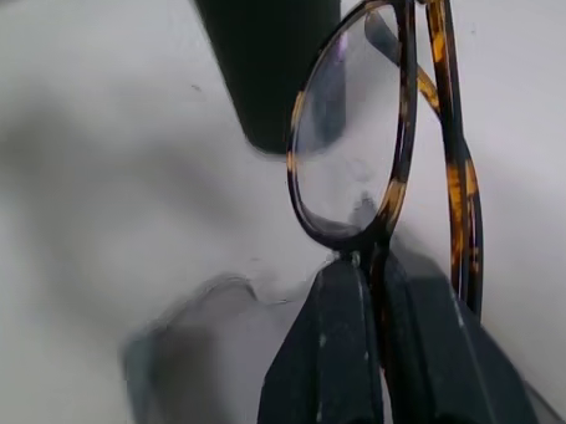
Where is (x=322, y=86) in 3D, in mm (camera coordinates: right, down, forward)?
(12, -35, 141)

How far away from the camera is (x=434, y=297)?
0.070 m

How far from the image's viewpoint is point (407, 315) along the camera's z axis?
2.70 inches

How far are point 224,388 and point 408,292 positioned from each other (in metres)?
0.134

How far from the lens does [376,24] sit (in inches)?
4.86

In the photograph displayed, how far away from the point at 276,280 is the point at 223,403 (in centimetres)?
5.9

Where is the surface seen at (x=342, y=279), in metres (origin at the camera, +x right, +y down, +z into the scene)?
(0.010, 0.011, 0.079)

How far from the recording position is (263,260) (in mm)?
229

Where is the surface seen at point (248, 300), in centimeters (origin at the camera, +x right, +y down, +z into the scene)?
(-1.5, 3.9, 21.5)

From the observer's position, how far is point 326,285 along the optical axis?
0.258 ft

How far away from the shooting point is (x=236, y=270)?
22.8 centimetres

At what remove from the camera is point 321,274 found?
83mm

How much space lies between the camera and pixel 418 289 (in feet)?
0.237

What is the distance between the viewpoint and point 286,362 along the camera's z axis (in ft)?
0.221
